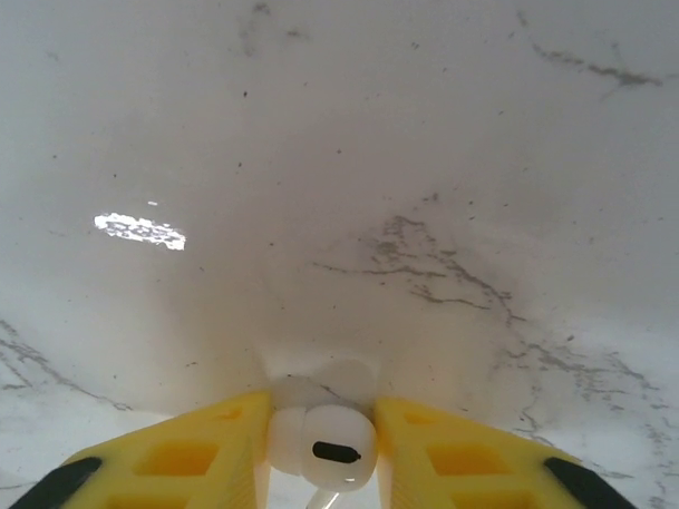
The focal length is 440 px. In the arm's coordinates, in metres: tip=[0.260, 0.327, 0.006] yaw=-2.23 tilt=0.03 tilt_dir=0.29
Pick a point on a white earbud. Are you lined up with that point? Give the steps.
White earbud: pixel (325, 448)
Spot straight below the gripper: (324, 412)
Error right in the image: about 0.001 m
Error up in the image: about 0.004 m
Image right, in the arm's axes = (cos(yaw), sin(yaw)) = (cos(-2.23), sin(-2.23)) = (-0.612, -0.790)
Image up, in the arm's axes = (-sin(yaw), cos(yaw)) = (0.790, -0.612)
Move = error right * image right + error up * image up = 0.001 * (-0.612, -0.790) + 0.004 * (0.790, -0.612) = (0.003, -0.003) m
New position = tip + move = (0.260, 0.327) + (0.003, -0.003) = (0.263, 0.324) m
Distance to move = sqrt(0.003^2 + (-0.003)^2) = 0.004 m
Lined up (within 0.02 m)? 0.004 < 0.02, so yes
